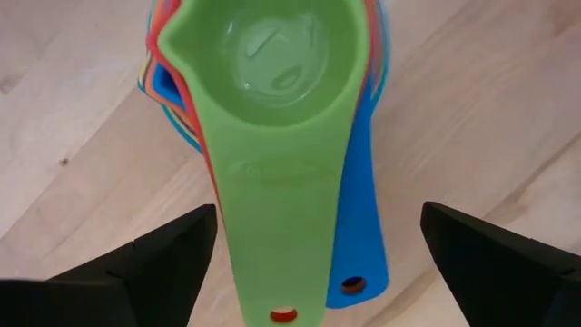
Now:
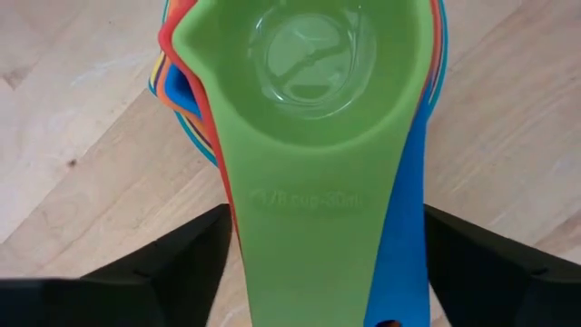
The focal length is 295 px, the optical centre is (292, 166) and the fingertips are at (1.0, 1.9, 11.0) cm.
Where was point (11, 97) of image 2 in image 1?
[4, 102]
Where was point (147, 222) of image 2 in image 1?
[138, 213]
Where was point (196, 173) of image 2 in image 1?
[182, 165]
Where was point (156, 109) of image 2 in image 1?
[142, 109]
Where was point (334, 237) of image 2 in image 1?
[298, 202]
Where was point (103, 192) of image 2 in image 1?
[95, 188]
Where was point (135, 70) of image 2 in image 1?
[122, 73]
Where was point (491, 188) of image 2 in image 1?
[444, 169]
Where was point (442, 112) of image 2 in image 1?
[397, 104]
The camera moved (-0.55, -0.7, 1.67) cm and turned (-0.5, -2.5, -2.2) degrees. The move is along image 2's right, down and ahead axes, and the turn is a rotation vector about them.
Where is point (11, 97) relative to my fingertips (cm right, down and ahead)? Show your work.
Match in image 1: (4, 102)
Lens distortion: small
With the camera's turn undone = (4, 102) rotated by (0.5, 2.5, 2.2) degrees = (30, 92)
Shift in x = 30 - 11 = 19 px
Pixels from centre = 30 - 292 = -262 px
Depth = (focal length × move right - pixels from centre × move ahead) / shift = (295 × (-0.55) - (-262) × 1.67) / 19 = (-162.25 - (-437.54)) / 19 = 275.29 / 19 = 14.5 cm
Right of the camera ≈ -14.0 cm
Down from the camera ≈ -3.4 cm
Offset = (right, down, depth) - fingertips = (-14.0, -3.4, 14.5) - (1.0, 1.9, 11.0) = (-15.0, -5.3, 3.5) cm
Between the fingers? no
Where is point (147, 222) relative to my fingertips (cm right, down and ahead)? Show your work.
Match in image 1: (138, 213)
Lens distortion: small
With the camera's turn undone = (138, 213) rotated by (0.5, 2.5, 2.2) degrees = (153, 204)
Shift in y = 204 - 222 = -18 px
Pixels from centre = 204 - 166 = 38 px
Depth = (focal length × move down - pixels from centre × move ahead) / shift = (295 × (-0.7) - 38 × 1.67) / (-18) = (-206.5 - 63.46) / (-18) = -269.96 / (-18) = 15.0 cm
Right of the camera = (x - centre x) × depth / focal length = (147 - 292) × 15.0 / 295 = -7.4 cm
Down from the camera = (y - centre y) × depth / focal length = (222 - 166) × 15.0 / 295 = 2.8 cm
Offset = (right, down, depth) - fingertips = (-7.4, 2.8, 15.0) - (1.0, 1.9, 11.0) = (-8.4, 0.9, 4.0) cm
Between the fingers? no
